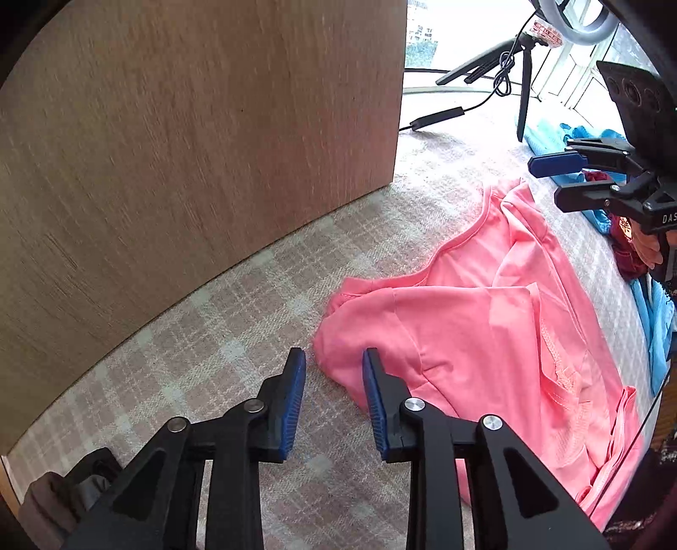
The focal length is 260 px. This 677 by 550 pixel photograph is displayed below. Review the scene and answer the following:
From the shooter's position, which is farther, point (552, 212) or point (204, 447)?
point (552, 212)

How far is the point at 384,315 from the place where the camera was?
13.9 cm

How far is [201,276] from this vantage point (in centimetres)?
14.6

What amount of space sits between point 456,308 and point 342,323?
0.070 metres

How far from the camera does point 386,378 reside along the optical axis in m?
0.093

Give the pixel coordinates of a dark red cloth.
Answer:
(631,254)

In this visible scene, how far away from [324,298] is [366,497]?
0.400ft

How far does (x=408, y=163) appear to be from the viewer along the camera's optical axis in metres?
0.217

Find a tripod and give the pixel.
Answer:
[525, 76]

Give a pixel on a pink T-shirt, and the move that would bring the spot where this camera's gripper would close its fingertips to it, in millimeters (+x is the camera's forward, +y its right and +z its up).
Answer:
(466, 330), offset (7, 77, 8)

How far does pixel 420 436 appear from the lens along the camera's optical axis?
6.2cm

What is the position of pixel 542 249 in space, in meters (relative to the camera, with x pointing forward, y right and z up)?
(0.170, 0.179, 0.030)

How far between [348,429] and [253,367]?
0.062m

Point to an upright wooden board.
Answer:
[191,148]

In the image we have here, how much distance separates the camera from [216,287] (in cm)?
15.1

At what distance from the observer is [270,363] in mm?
135

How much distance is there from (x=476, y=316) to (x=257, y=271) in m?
0.138

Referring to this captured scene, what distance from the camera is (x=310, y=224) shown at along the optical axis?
0.581 feet

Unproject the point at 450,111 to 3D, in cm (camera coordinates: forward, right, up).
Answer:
(22.6, 13.2, 19.8)

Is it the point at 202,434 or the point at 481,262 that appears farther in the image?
the point at 481,262

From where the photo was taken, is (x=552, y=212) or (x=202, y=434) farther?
(x=552, y=212)
